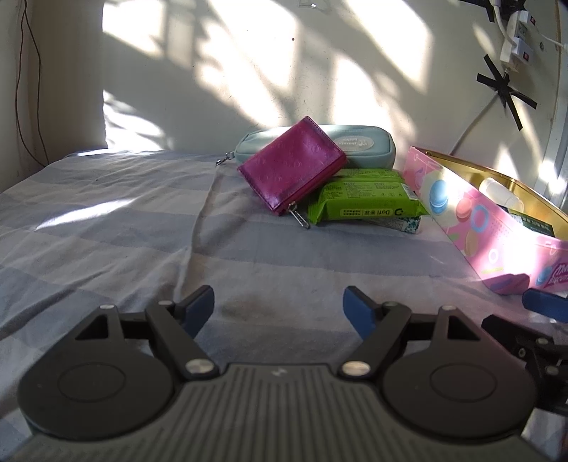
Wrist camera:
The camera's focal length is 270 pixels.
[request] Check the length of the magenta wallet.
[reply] 9.8 centimetres
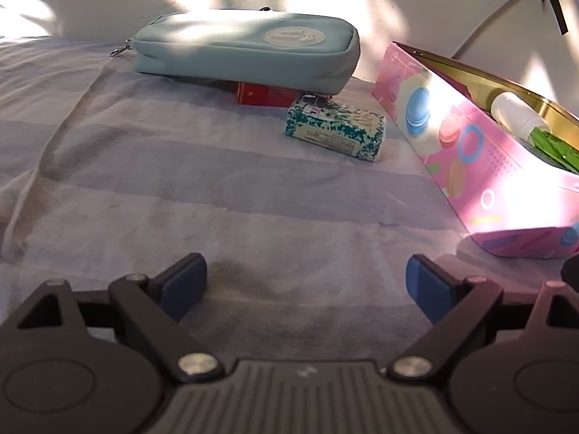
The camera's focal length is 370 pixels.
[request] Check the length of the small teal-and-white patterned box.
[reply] 7.5 centimetres
